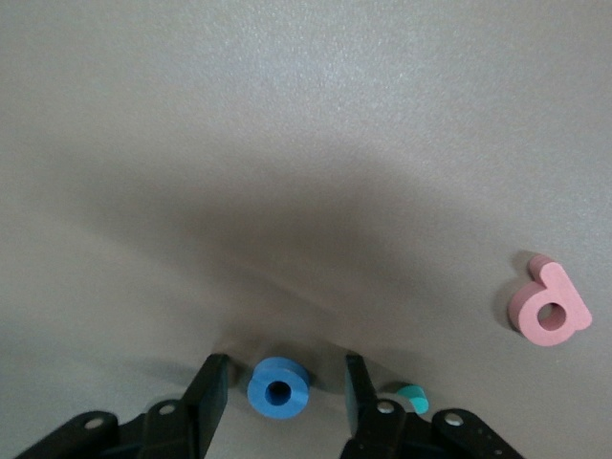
Which one is less deep in the scene, point (x=299, y=360) or point (x=446, y=164)?
Answer: point (x=446, y=164)
What distance is point (x=295, y=175) from the camera at? [cm] A rough figure will do.
Answer: 13
Depth estimate for point (x=393, y=145), please. [cm] A rough figure will do.
Answer: 13
